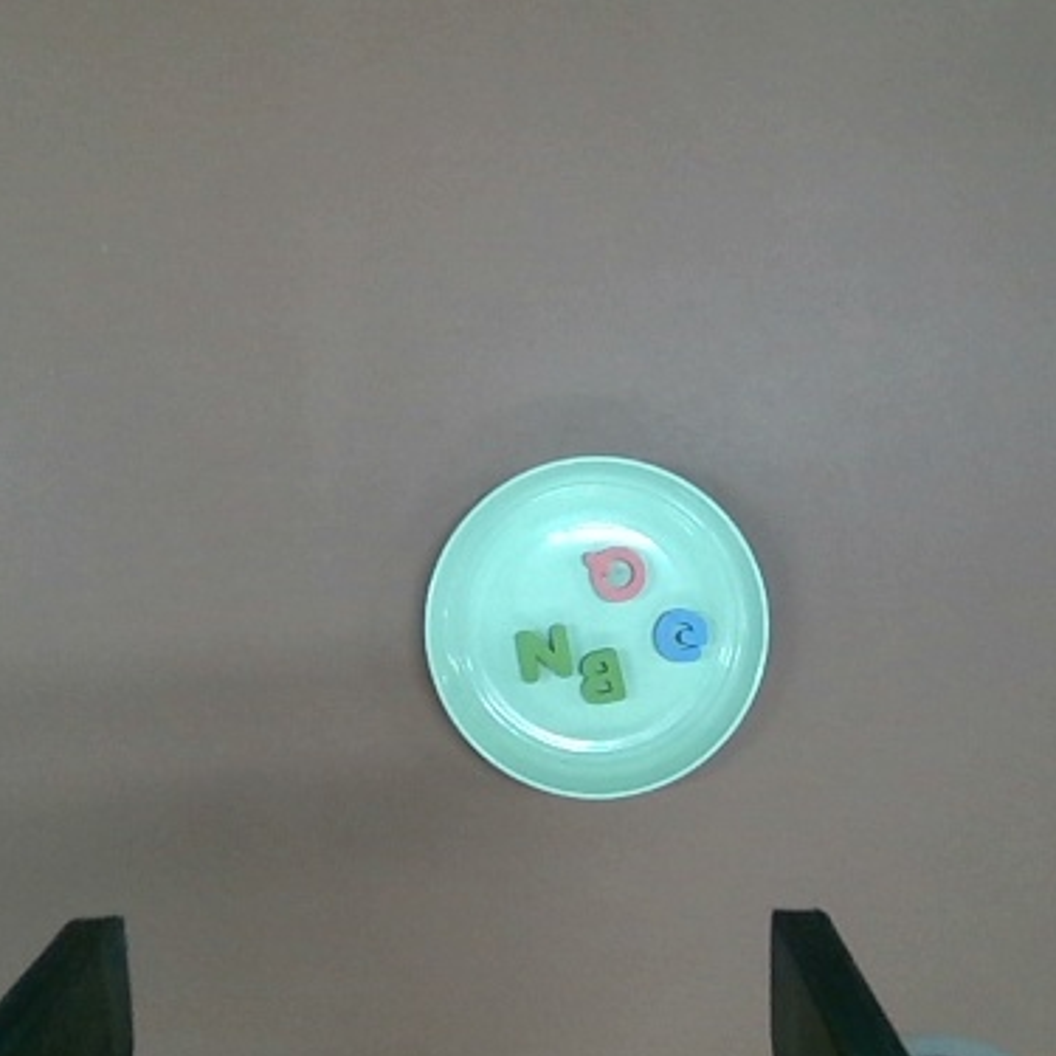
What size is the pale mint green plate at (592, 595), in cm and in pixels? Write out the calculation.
Real size ≈ 19.8 cm
Opposite edges: (596, 457), (596, 798)
Apparent size = 798 − 457 = 341 px
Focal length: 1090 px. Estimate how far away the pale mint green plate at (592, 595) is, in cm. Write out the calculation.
Distance = focal length × real size / apparent size = 1090 × 19.8 / 341 = 63.3 cm
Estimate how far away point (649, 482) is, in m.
0.636
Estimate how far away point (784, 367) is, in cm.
64.6
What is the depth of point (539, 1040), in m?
0.658
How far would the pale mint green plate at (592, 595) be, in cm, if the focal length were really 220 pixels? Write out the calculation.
Distance = focal length × real size / apparent size = 220 × 19.8 / 341 = 12.8 cm
